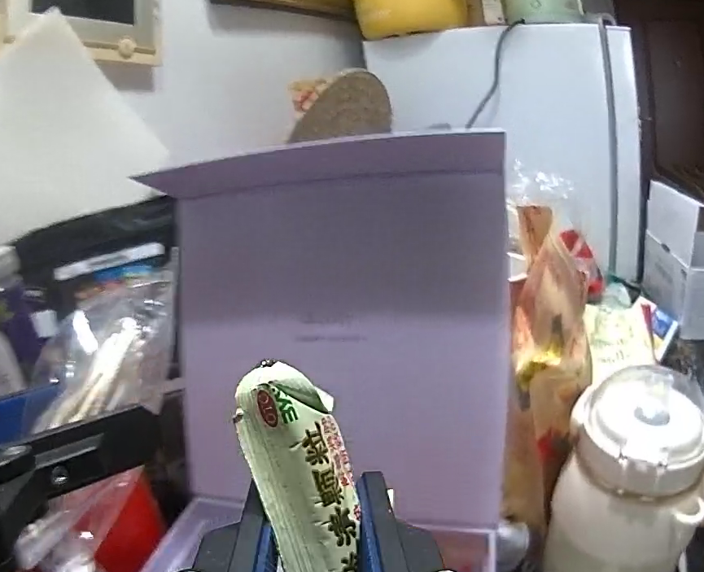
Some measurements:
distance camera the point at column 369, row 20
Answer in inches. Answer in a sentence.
The distance from the camera to the point at column 369, row 20 is 34.4 inches.
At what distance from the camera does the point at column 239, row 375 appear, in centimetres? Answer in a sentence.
The camera is separated from the point at column 239, row 375 by 32.9 centimetres.
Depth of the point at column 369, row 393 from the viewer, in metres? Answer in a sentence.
The z-distance from the camera to the point at column 369, row 393 is 0.305 metres.
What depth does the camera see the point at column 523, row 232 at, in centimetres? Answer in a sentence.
From where the picture was taken, the point at column 523, row 232 is about 37.8 centimetres away.
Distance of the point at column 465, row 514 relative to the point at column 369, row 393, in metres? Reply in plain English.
Straight-line distance, the point at column 369, row 393 to the point at column 465, row 514: 0.100 metres.
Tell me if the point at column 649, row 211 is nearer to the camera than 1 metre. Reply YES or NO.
YES
